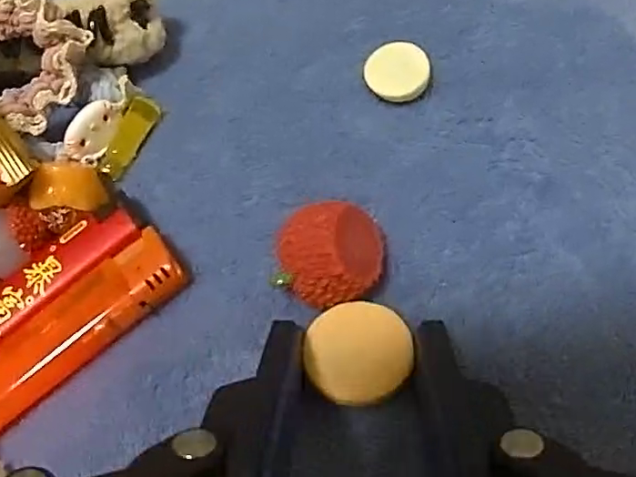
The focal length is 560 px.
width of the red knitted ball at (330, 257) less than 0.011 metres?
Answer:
No.
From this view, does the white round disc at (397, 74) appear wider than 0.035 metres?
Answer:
No.
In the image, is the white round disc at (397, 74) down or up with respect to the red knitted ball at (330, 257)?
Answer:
up
